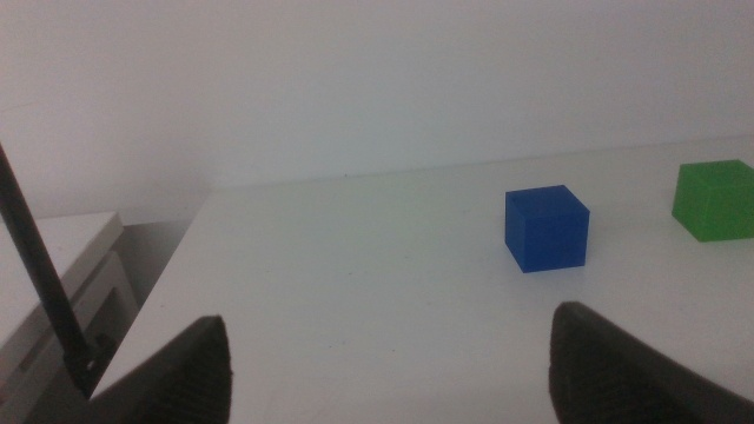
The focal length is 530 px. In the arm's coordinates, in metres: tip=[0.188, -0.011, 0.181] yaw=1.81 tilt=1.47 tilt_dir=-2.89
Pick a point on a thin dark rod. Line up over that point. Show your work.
Thin dark rod: at (17, 213)
Where the gripper would land: below the picture
Error right in the picture ≈ -0.289 m
Error up in the picture ≈ 0.276 m
Picture right, in the arm's axes = (cos(yaw), sin(yaw)) = (cos(1.81), sin(1.81)) = (-0.237, 0.972)
Picture up, in the arm's axes = (-sin(yaw), cos(yaw)) = (-0.972, -0.237)
Move = error right × picture right + error up × picture up = -0.289 × (-0.237, 0.972) + 0.276 × (-0.972, -0.237) = (-0.200, -0.346) m
Goal = tip + move = (0.188, -0.011) + (-0.200, -0.346) = (-0.012, -0.357) m
Distance to move = √((-0.200)² + (-0.346)²) = 0.400 m
Lined up before moving (within 0.02 m)? 0.400 ≥ 0.02, so no
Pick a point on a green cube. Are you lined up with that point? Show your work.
Green cube: at (713, 204)
Where the gripper would land: below the picture
Error right in the picture ≈ 0.263 m
Error up in the picture ≈ 0.305 m
Picture right, in the arm's axes = (cos(yaw), sin(yaw)) = (cos(1.81), sin(1.81)) = (-0.237, 0.972)
Picture up, in the arm's axes = (-sin(yaw), cos(yaw)) = (-0.972, -0.237)
Move = error right × picture right + error up × picture up = 0.263 × (-0.237, 0.972) + 0.305 × (-0.972, -0.237) = (-0.359, 0.183) m
Goal = tip + move = (0.188, -0.011) + (-0.359, 0.183) = (-0.171, 0.172) m
Distance to move = √((-0.359)² + 0.183²) = 0.403 m
Lined up (within 0.02 m)? 0.403 ≥ 0.02, so no
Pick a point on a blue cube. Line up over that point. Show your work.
Blue cube: at (546, 212)
Where the gripper would land: below the picture
Error right in the picture ≈ 0.120 m
Error up in the picture ≈ 0.285 m
Picture right, in the arm's axes = (cos(yaw), sin(yaw)) = (cos(1.81), sin(1.81)) = (-0.237, 0.972)
Picture up, in the arm's axes = (-sin(yaw), cos(yaw)) = (-0.972, -0.237)
Move = error right × picture right + error up × picture up = 0.120 × (-0.237, 0.972) + 0.285 × (-0.972, -0.237) = (-0.305, 0.049) m
Goal = tip + move = (0.188, -0.011) + (-0.305, 0.049) = (-0.117, 0.038) m
Distance to move = √((-0.305)² + 0.049²) = 0.309 m
Lined up before moving (within 0.02 m)? 0.309 ≥ 0.02, so no
